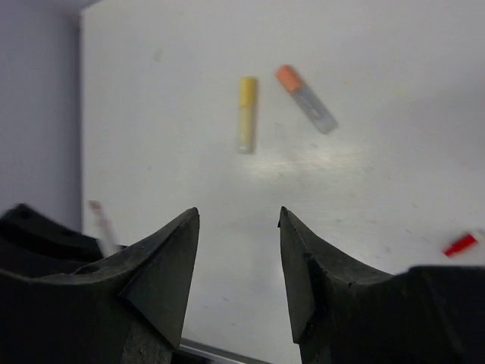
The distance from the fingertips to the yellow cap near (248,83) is 35 centimetres.
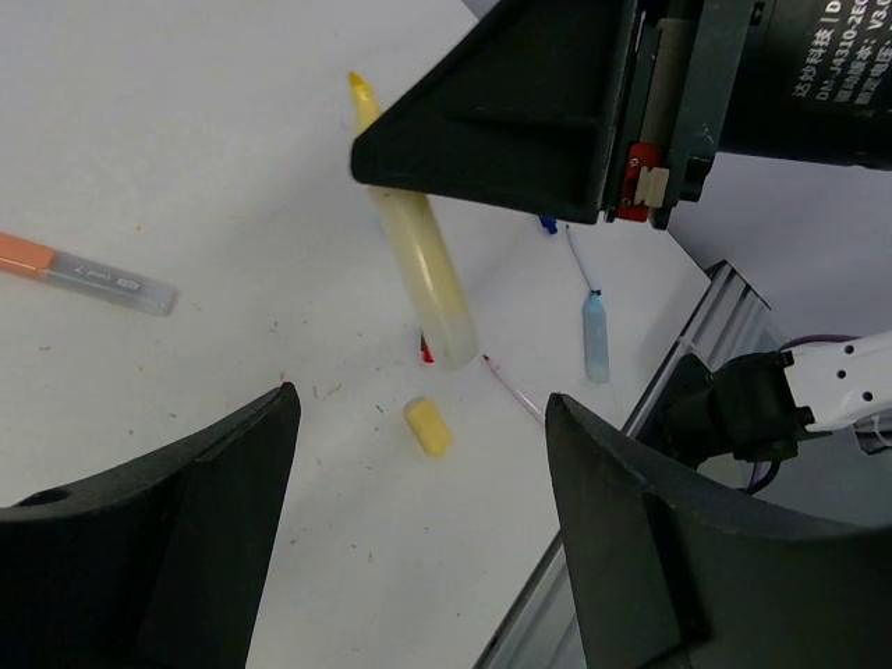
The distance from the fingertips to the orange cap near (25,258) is 33 centimetres.
